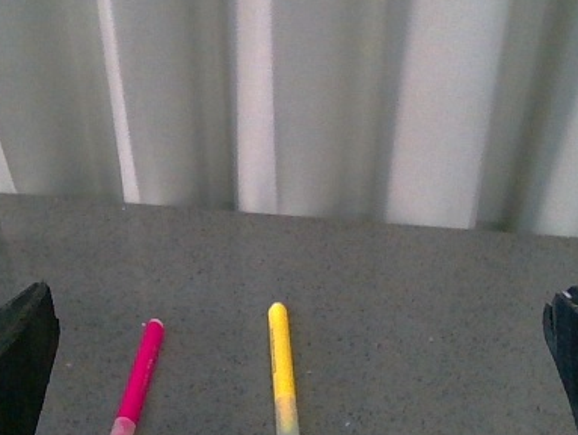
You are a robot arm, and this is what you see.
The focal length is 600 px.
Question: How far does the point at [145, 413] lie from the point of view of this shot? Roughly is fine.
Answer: 437 mm

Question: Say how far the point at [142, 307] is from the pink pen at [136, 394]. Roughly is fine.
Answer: 106 mm

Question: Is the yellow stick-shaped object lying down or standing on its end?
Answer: It is lying down on the grey surface.

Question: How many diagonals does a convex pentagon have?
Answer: A convex pentagon has five diagonals.

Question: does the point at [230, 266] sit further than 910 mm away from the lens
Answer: no

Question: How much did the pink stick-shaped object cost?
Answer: I can't tell its price from the photo.

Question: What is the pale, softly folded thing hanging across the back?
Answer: A curtain

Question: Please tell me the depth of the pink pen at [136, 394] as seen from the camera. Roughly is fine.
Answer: 437 mm

